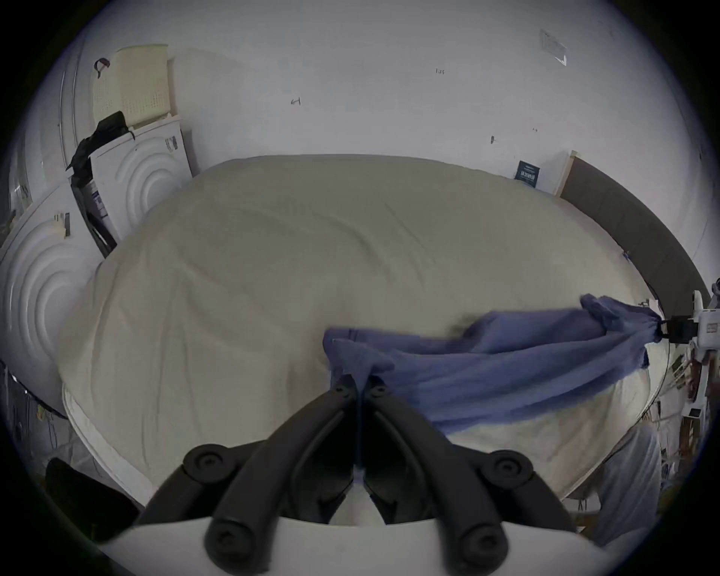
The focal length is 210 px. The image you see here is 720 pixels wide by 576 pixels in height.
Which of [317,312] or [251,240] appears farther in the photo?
[251,240]

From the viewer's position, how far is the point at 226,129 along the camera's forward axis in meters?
0.73

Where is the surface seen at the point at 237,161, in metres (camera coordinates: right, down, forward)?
(-0.607, -0.629, 0.807)

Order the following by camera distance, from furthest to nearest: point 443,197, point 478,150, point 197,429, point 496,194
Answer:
point 478,150 → point 496,194 → point 443,197 → point 197,429

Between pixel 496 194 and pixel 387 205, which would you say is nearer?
pixel 387 205

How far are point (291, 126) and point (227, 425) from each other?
1.11 m

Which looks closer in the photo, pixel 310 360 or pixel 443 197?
pixel 310 360

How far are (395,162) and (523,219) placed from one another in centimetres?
53.2

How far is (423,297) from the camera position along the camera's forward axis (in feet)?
0.87

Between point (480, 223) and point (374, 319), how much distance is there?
0.36 meters

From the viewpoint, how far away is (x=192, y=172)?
33.94 inches

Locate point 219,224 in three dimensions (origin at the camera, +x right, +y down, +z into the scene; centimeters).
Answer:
(-29.9, -13.8, 37.6)

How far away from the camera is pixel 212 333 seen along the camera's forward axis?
0.21m

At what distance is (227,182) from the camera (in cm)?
56.9

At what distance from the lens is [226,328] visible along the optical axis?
220 mm

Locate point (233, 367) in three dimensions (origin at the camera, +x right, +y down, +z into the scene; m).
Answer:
(-0.136, 0.084, 0.190)

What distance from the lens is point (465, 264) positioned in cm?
31.3

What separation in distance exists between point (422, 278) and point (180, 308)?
0.35 m

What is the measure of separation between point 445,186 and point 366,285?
0.49 meters

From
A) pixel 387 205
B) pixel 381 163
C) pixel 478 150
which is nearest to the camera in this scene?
pixel 387 205

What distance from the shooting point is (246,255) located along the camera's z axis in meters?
0.31

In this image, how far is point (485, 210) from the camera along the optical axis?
1.536ft

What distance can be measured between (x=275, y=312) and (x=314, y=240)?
14.7cm
